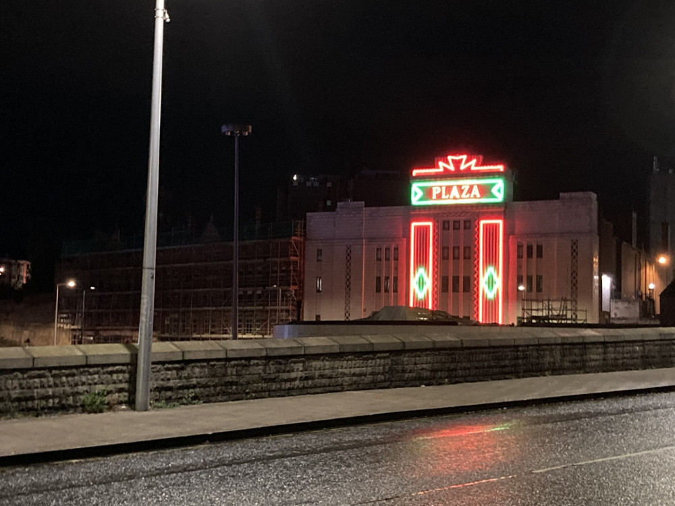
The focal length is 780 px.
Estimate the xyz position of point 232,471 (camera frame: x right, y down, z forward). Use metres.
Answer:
(-1.20, 2.50, 8.94)

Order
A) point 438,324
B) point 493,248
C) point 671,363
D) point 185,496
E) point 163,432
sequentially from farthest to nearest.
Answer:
point 493,248 > point 438,324 > point 671,363 > point 163,432 > point 185,496

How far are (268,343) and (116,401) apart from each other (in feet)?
10.7

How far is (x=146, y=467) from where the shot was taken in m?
9.26

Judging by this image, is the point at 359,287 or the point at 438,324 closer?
the point at 438,324

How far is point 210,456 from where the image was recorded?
1002 centimetres

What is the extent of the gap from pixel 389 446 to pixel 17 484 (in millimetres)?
4800

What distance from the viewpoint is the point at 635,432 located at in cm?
1217

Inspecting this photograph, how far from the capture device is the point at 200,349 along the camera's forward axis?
14258 mm

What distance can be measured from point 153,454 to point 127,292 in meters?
65.4

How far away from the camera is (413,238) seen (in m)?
60.6

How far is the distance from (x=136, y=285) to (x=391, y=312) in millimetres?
32492

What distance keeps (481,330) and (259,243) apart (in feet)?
119

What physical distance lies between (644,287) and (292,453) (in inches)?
2741

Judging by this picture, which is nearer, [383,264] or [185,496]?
[185,496]

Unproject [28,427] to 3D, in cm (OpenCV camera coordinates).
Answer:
(-450, 254, 1140)

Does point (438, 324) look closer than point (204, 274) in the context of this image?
Yes

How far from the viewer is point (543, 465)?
30.4 ft

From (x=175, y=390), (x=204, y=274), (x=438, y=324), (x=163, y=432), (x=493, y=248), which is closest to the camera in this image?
(x=163, y=432)

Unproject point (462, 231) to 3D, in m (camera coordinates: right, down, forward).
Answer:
(9.49, -1.61, 59.34)

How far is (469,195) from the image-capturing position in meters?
58.5

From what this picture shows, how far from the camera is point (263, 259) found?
216 ft

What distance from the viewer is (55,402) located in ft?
41.3
